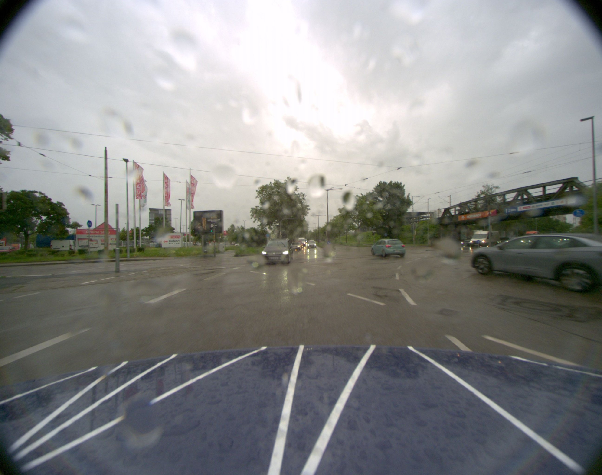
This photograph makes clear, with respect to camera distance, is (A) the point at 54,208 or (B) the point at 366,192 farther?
(B) the point at 366,192

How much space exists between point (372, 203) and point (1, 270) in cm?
5503

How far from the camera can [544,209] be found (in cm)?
2778

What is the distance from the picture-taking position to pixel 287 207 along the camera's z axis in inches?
1619

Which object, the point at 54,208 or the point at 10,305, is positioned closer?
the point at 10,305

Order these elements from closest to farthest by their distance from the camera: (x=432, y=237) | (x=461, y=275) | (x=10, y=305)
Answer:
1. (x=10, y=305)
2. (x=461, y=275)
3. (x=432, y=237)

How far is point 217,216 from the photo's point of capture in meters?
25.6

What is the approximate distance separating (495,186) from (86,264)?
98804 millimetres

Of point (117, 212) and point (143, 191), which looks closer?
point (117, 212)

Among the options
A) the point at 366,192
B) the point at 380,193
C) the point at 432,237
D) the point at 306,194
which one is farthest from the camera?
the point at 366,192

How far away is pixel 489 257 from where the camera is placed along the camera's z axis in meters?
8.19

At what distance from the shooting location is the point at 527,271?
6.77 m

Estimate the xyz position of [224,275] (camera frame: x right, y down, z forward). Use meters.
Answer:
(-3.66, 1.66, 9.88)

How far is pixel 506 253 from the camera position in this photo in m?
7.53

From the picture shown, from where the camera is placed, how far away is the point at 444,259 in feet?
50.7

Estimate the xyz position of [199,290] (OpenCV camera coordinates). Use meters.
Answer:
(-3.47, 1.69, 7.14)

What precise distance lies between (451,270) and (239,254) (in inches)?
742

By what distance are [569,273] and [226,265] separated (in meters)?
14.8

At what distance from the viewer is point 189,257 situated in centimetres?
2283

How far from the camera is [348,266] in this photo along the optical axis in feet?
40.3

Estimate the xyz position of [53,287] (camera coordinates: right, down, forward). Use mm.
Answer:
(-9170, 1737, 7803)

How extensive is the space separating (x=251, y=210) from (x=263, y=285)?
105 ft

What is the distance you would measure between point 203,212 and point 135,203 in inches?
366
